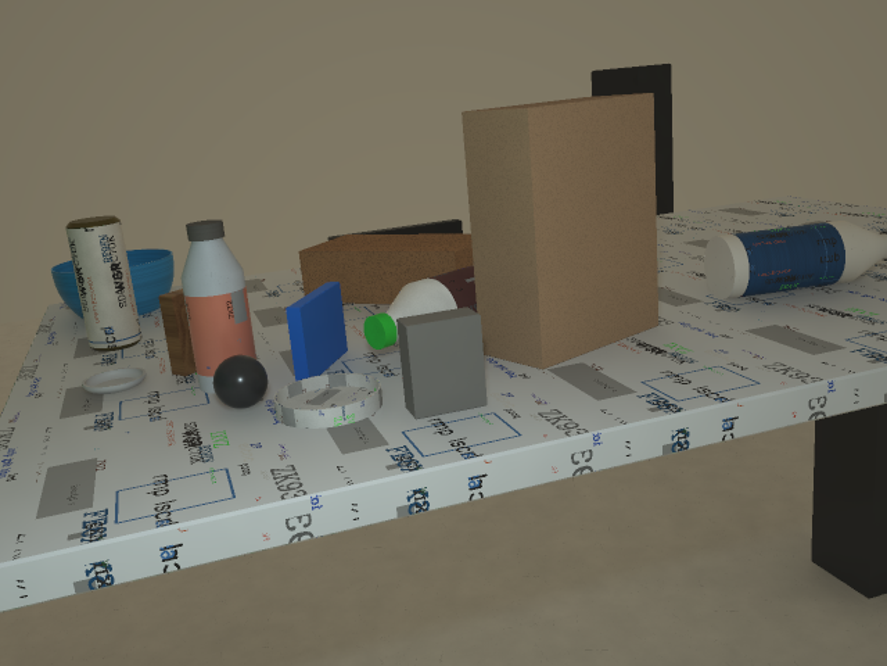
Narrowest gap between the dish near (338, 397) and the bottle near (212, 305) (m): 0.062
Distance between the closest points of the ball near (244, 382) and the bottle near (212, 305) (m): 0.024
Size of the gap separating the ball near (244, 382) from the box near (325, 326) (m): 0.036
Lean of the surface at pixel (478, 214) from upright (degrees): 0
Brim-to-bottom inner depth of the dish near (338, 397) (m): 0.011
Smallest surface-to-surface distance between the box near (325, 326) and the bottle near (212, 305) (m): 0.039
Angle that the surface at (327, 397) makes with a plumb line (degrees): 90
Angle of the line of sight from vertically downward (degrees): 74
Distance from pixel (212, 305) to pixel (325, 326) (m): 0.103
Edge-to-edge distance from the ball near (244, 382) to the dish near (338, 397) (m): 0.011
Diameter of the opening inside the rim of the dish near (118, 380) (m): 0.050
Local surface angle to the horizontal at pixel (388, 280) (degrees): 90
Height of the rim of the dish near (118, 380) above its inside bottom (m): 0.007
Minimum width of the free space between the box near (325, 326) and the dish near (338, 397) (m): 0.025
